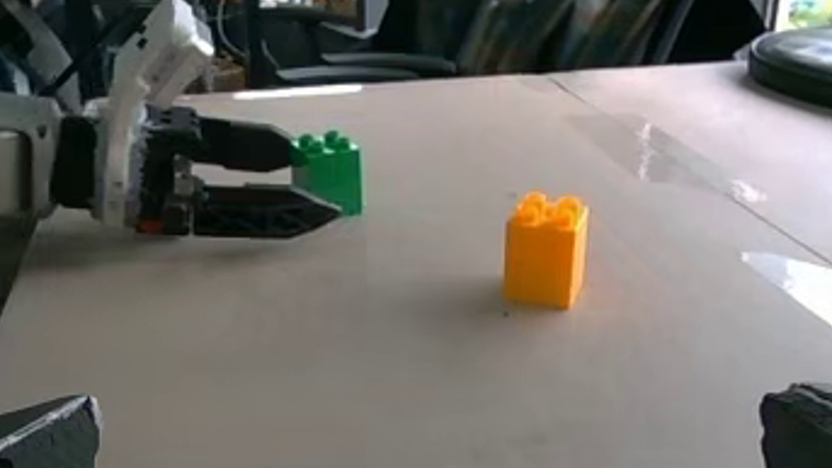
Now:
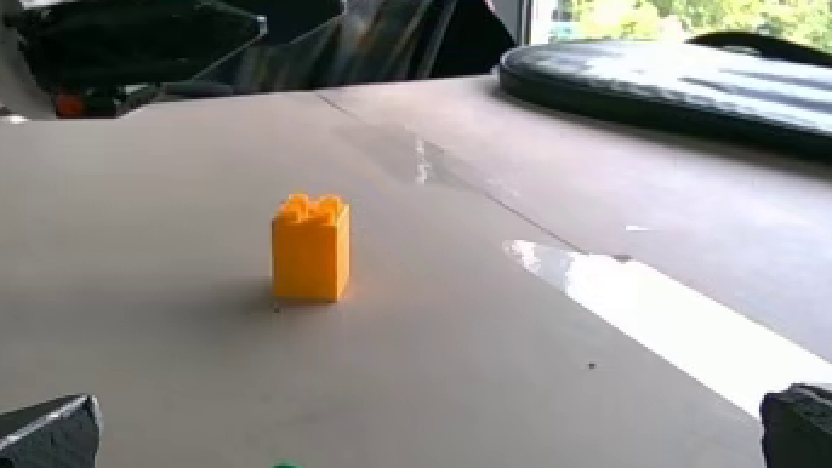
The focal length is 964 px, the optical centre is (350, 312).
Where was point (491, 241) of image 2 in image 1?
[737, 252]
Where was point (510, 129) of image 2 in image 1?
[760, 125]
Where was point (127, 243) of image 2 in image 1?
[354, 233]
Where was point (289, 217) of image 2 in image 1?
[526, 218]
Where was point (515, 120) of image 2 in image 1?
[766, 114]
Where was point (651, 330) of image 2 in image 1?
out of view
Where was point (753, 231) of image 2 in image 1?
out of view
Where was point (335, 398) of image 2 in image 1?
[567, 419]
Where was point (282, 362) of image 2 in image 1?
[510, 374]
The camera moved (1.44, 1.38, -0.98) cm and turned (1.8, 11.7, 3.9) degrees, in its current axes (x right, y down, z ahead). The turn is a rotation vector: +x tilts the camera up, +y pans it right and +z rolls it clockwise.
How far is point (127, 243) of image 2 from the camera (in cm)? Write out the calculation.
Same point in image 1: (354, 233)
Lens distortion: small
Without the rotation = (354, 233) rotated by (-1.8, -11.7, -3.9) degrees = (150, 269)
Disparity in y = 269 − 243 = 26 px
Pixels from centre = 269 − 312 = -43 px
Depth = (focal length × move down − pixels from centre × move ahead) / disparity = (964 × 1.38 − (-43) × (-0.98)) / 26 = (1330.32 − 42.14) / 26 = 1288.18 / 26 = 49.5 cm
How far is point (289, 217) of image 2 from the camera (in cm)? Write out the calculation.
Same point in image 1: (526, 218)
Lens distortion: small
Without the rotation = (526, 218) rotated by (-1.8, -11.7, -3.9) degrees = (322, 245)
Disparity in x = 322 − 289 = 33 px
Pixels from centre = 322 − 350 = -28 px
Depth = (focal length × move right − pixels from centre × move ahead) / disparity = (964 × 1.44 − (-28) × (-0.98)) / 33 = (1388.16 − 27.44) / 33 = 1360.72 / 33 = 41.2 cm
